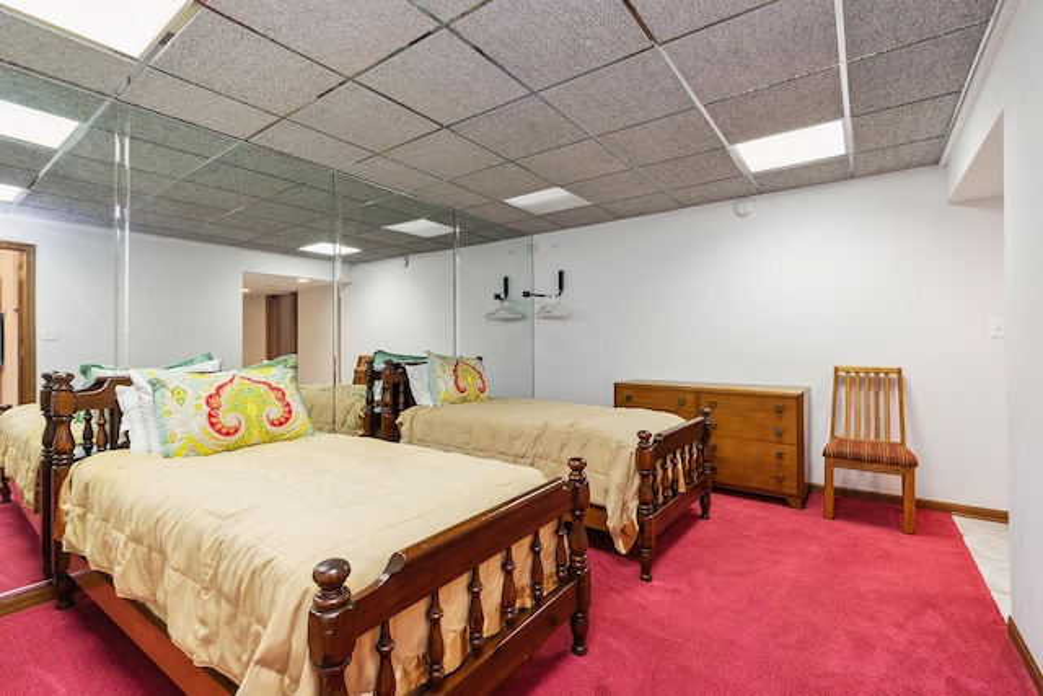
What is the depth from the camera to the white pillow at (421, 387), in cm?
378.9
